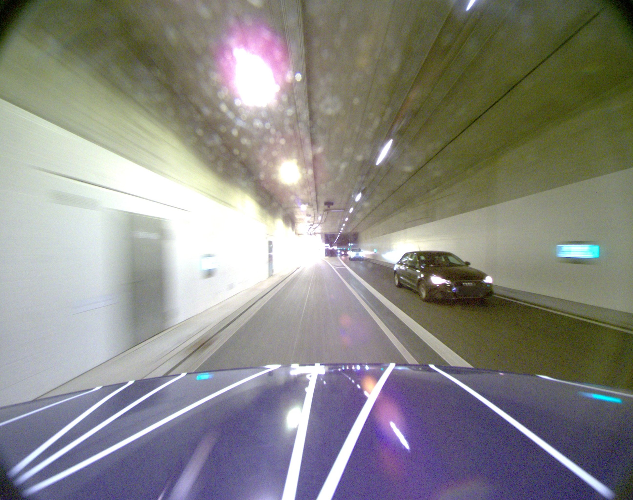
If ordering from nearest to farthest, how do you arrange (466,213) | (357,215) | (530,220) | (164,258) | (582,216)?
(164,258) → (582,216) → (530,220) → (466,213) → (357,215)

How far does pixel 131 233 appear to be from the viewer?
3.62m

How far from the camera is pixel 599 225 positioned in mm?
5086

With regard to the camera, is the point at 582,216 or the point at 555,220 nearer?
the point at 582,216

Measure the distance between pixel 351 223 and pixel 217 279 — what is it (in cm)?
2353

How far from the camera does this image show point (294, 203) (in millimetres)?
16052

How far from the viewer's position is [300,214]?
21188 millimetres

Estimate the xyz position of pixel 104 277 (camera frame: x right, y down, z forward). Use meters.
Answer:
(-3.04, 0.35, 3.16)

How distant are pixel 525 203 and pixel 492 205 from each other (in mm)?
1434

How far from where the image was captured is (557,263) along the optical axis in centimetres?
602

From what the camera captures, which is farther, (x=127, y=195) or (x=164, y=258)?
(x=164, y=258)

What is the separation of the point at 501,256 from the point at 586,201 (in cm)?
293

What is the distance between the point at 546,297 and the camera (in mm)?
6330

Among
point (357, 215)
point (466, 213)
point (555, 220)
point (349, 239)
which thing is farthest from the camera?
point (349, 239)

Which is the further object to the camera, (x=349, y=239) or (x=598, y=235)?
(x=349, y=239)

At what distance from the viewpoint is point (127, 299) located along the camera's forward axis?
11.5ft

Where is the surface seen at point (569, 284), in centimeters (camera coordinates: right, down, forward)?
(647, 81, 571)

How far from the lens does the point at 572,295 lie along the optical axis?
565 cm

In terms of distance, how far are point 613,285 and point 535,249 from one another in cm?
198

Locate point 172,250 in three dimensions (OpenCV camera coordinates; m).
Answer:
(-3.02, -0.05, 4.63)

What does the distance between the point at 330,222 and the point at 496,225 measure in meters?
19.7

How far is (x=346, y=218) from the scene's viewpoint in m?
23.4

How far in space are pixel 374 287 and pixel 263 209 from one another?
704cm
